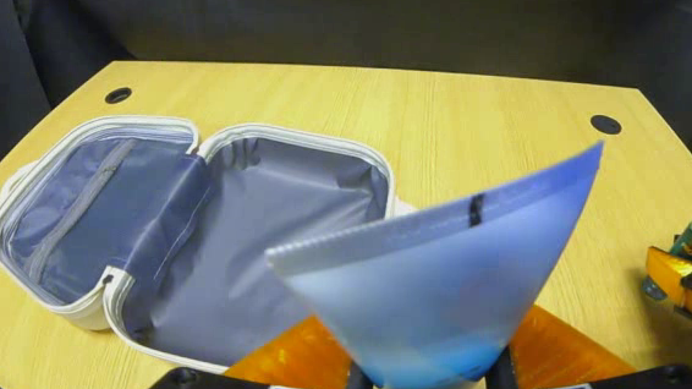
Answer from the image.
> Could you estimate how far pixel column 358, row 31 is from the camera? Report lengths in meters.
0.546
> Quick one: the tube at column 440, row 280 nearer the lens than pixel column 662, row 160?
yep
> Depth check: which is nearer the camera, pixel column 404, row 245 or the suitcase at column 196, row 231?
pixel column 404, row 245
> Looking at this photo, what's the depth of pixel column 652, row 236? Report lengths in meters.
0.337
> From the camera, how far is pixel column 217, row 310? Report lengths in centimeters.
32.5
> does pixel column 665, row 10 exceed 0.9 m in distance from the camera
nope
